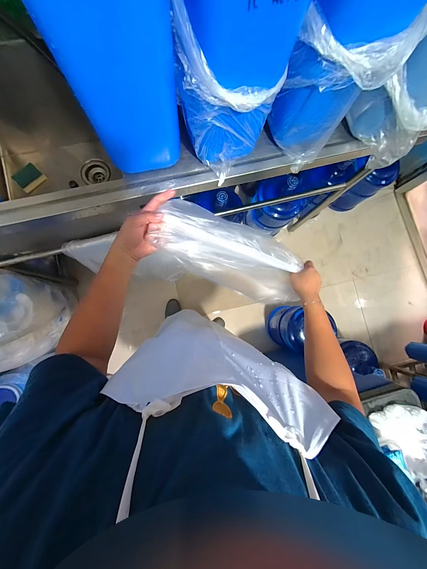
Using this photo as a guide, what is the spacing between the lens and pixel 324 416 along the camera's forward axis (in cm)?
26.5

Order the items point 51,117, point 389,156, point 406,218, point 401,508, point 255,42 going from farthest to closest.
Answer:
point 406,218, point 51,117, point 389,156, point 255,42, point 401,508

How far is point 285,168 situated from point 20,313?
3.275 ft

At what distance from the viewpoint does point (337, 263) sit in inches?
58.48

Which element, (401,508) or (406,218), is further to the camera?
(406,218)

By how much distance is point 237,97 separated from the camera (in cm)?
36.7

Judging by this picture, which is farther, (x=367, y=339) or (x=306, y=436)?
(x=367, y=339)

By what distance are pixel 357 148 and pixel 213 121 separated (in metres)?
0.462

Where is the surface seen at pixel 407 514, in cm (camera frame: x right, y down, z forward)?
(15.4, 18.2, 17.1)

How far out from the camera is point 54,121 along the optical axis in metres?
0.907

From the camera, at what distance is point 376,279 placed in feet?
4.922

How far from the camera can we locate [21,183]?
855 mm

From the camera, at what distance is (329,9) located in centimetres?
33.6

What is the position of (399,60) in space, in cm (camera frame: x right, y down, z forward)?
(30.8, -37.2, 35.9)

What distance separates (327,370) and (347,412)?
0.118 metres

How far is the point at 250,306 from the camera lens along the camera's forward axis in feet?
4.514

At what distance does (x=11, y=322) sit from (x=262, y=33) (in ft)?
3.258

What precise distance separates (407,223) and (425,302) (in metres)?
0.565

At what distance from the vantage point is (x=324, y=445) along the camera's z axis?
226 mm

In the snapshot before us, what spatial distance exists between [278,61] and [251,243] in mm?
302

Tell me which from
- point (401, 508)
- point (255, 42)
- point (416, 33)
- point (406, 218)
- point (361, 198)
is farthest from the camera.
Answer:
point (406, 218)

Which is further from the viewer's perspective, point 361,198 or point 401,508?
point 361,198

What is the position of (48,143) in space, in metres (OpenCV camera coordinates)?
(-0.725, -0.618, 0.950)
